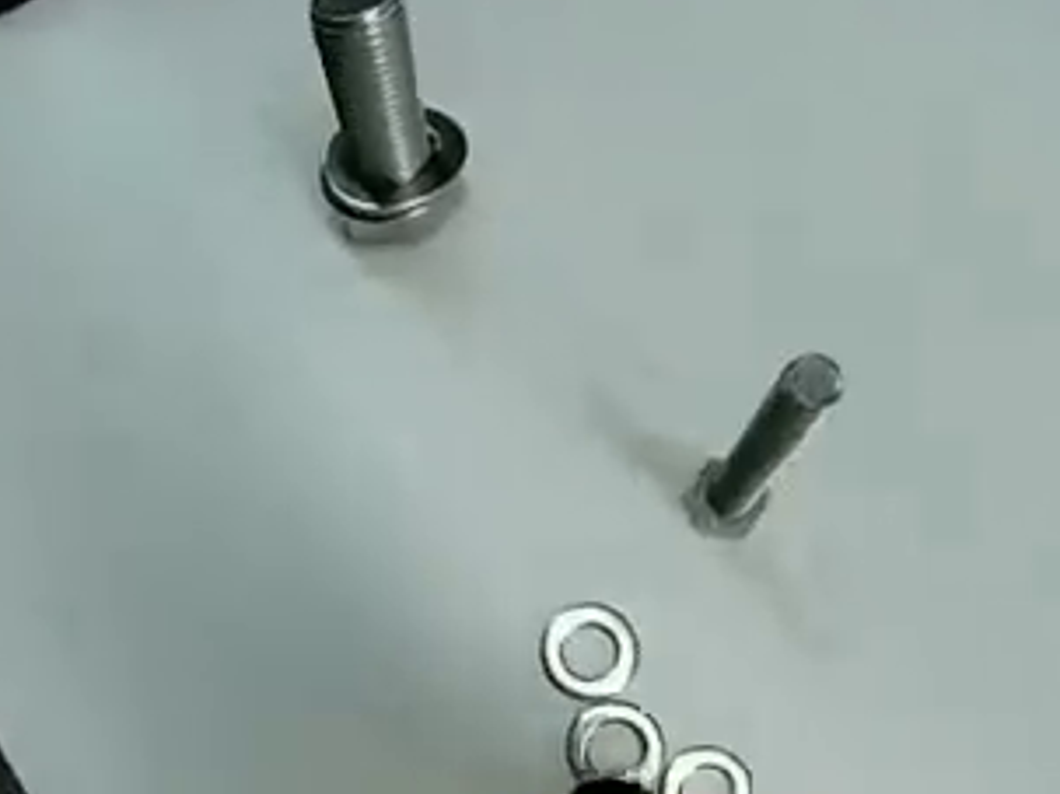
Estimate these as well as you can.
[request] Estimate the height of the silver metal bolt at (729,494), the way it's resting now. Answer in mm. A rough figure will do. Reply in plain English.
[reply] The silver metal bolt at (729,494) stands 60 mm high.
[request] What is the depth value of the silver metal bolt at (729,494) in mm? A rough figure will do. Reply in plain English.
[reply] Relative to the camera, the silver metal bolt at (729,494) sits at a depth of 142 mm.
